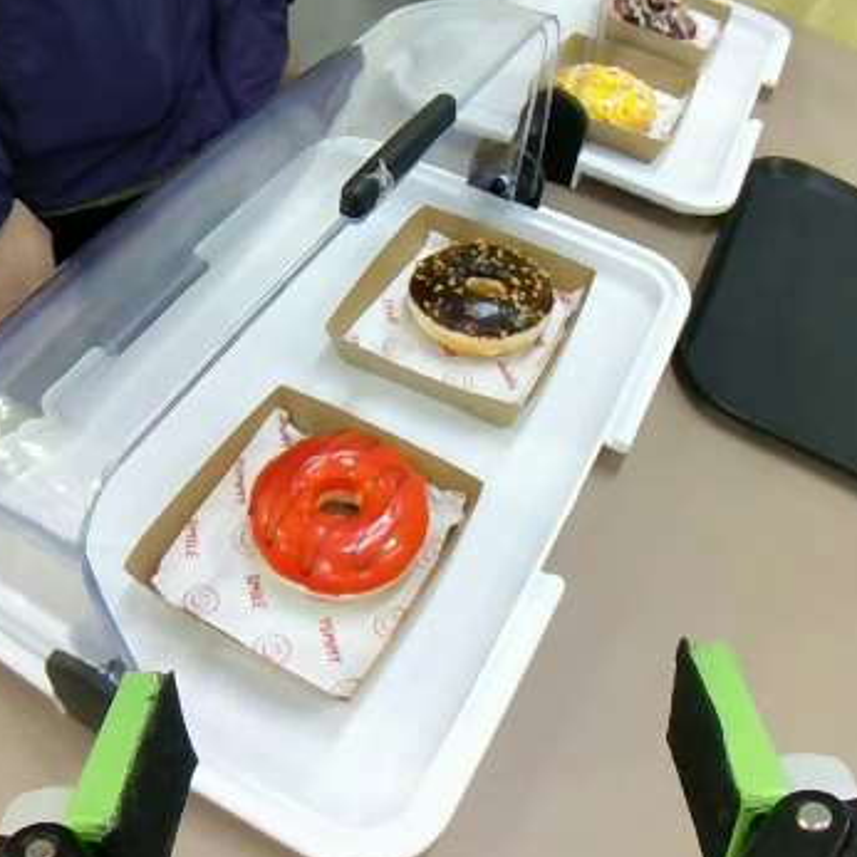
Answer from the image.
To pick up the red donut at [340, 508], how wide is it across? 0.089 m
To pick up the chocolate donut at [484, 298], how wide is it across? 0.094 m
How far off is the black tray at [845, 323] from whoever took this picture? 0.618 m
